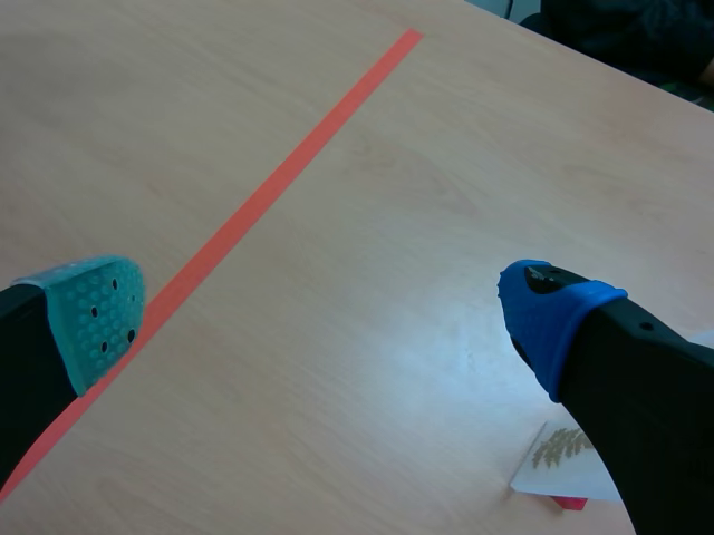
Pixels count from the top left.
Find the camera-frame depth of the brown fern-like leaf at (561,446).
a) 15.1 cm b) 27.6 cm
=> b
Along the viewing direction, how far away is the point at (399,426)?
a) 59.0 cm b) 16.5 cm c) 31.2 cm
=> c
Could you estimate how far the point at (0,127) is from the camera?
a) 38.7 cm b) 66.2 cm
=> a
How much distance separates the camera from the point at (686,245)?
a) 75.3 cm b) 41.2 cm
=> b
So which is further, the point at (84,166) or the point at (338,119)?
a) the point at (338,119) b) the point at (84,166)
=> a
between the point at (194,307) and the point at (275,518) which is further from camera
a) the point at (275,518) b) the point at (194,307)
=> b
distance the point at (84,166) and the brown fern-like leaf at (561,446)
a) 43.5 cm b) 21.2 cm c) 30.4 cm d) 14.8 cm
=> a
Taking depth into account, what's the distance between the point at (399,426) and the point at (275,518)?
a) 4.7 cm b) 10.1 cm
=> b
